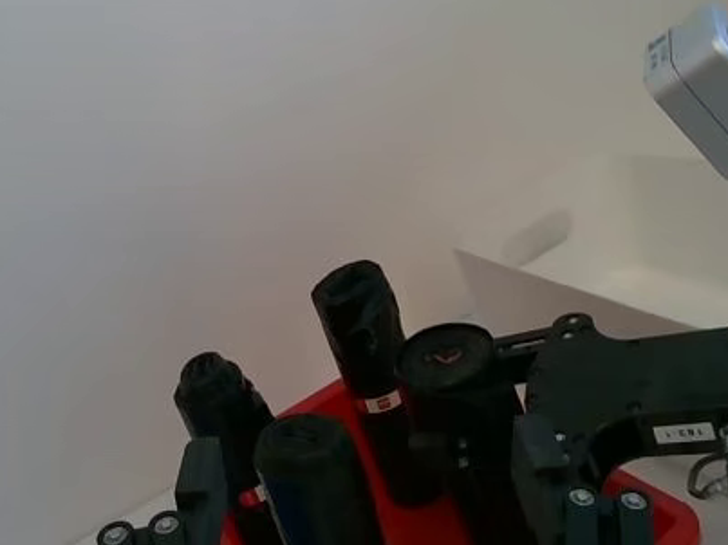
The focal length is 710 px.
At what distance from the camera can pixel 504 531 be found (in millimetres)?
332

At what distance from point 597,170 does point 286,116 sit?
26.9 centimetres

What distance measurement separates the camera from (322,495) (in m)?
0.275

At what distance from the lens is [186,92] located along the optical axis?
1.556 feet

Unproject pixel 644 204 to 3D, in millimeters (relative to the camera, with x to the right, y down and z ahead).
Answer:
(233, -57, 597)

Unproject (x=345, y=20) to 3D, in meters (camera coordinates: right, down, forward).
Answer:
(-0.014, -0.189, 0.522)

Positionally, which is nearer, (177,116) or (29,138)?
(29,138)

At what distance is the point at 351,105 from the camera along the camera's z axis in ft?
1.773

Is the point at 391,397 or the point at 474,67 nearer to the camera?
the point at 391,397

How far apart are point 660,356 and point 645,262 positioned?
0.366 metres

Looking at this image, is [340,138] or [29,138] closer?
[29,138]

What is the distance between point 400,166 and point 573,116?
7.71 inches

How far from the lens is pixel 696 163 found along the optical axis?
0.544 meters

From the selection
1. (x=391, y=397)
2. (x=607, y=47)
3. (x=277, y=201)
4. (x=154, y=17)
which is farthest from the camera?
(x=607, y=47)

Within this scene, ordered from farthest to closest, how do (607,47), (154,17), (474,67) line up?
(607,47) > (474,67) > (154,17)

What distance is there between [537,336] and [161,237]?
27.9 centimetres

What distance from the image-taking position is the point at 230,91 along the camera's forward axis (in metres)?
0.490

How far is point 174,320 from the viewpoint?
50.9cm

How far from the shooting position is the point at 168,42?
460 mm

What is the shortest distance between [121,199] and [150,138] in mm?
46

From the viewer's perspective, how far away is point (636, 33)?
0.677 meters

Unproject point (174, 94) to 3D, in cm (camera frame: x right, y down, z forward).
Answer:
(-12.9, -12.1, 47.0)

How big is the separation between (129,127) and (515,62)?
337 millimetres
